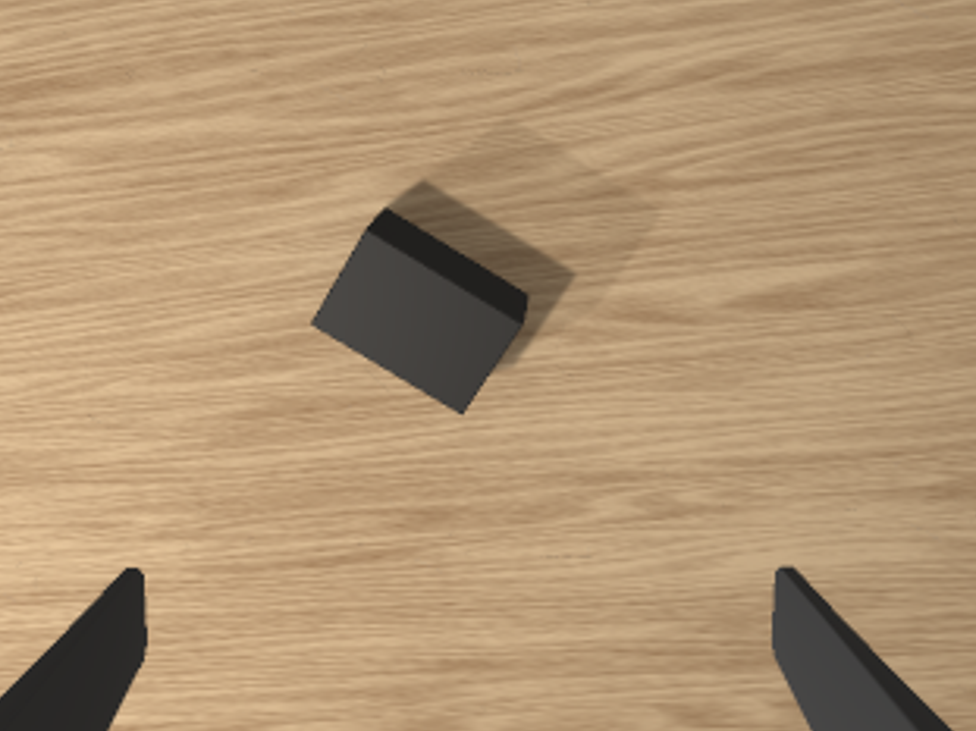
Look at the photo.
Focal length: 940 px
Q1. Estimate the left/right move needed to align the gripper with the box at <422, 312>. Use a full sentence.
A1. Centering the tool tip on the box calls for a sideways translation of 18 mm to the left.

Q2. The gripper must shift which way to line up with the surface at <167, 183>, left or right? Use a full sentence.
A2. The lateral correction needed for the surface at <167, 183> is to the left.

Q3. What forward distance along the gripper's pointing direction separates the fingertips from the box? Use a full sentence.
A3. Along the gripper's pointing direction, the box lies ahead of the fingertips by 268 mm.

